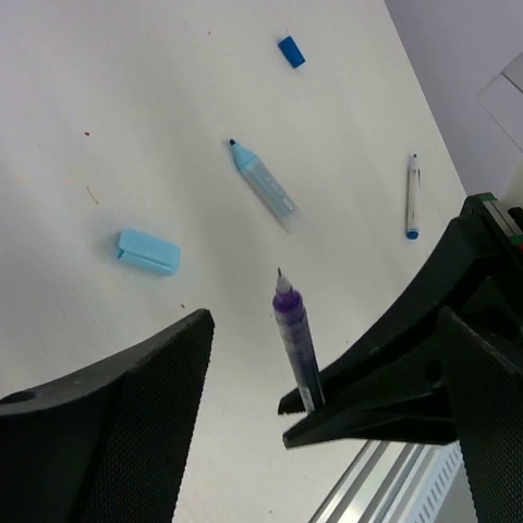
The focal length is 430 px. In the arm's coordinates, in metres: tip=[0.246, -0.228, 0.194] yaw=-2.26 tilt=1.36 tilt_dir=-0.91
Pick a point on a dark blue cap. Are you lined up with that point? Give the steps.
Dark blue cap: pixel (290, 49)
Where the gripper would land if lowered vertically: (121, 372)
Offset right in the image ≈ 0.111 m
Offset up in the image ≈ 0.353 m
Image right, in the arm's axes = (cos(yaw), sin(yaw)) = (cos(-2.26), sin(-2.26)) = (-0.636, -0.772)
Image up, in the arm's axes = (-sin(yaw), cos(yaw)) = (0.772, -0.636)
Move = offset right × image right + offset up × image up = 0.111 × (-0.636, -0.772) + 0.353 × (0.772, -0.636) = (0.202, -0.310) m
New position = tip + move = (0.246, -0.228) + (0.202, -0.310) = (0.448, -0.538) m
Distance to move = √(0.202² + (-0.310)²) = 0.370 m
Lined up (within 0.02 m)? 0.370 ≥ 0.02, so no
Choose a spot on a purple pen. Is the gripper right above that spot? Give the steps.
Purple pen: pixel (288, 302)
Where the gripper would land if lowered vertically: (121, 372)
Offset right in the image ≈ -0.023 m (measured parallel to the ground, though from here the point appears right of the landing spot)
Offset up in the image ≈ -0.002 m
Image right, in the arm's axes = (cos(yaw), sin(yaw)) = (cos(-2.26), sin(-2.26)) = (-0.636, -0.772)
Image up, in the arm's axes = (-sin(yaw), cos(yaw)) = (0.772, -0.636)
Move = offset right × image right + offset up × image up = -0.023 × (-0.636, -0.772) + (-0.002) × (0.772, -0.636) = (0.013, 0.019) m
New position = tip + move = (0.246, -0.228) + (0.013, 0.019) = (0.259, -0.209) m
Distance to move = √(0.013² + 0.019²) = 0.023 m
Lined up (within 0.02 m)? 0.023 ≥ 0.02, so no
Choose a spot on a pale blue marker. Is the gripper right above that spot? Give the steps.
Pale blue marker: pixel (251, 168)
Where the gripper would land if lowered vertically: (121, 372)
Offset right in the image ≈ 0.076 m
Offset up in the image ≈ 0.184 m
Image right, in the arm's axes = (cos(yaw), sin(yaw)) = (cos(-2.26), sin(-2.26)) = (-0.636, -0.772)
Image up, in the arm's axes = (-sin(yaw), cos(yaw)) = (0.772, -0.636)
Move = offset right × image right + offset up × image up = 0.076 × (-0.636, -0.772) + 0.184 × (0.772, -0.636) = (0.094, -0.176) m
New position = tip + move = (0.246, -0.228) + (0.094, -0.176) = (0.340, -0.404) m
Distance to move = √(0.094² + (-0.176)²) = 0.200 m
Lined up (within 0.02 m)? 0.200 ≥ 0.02, so no
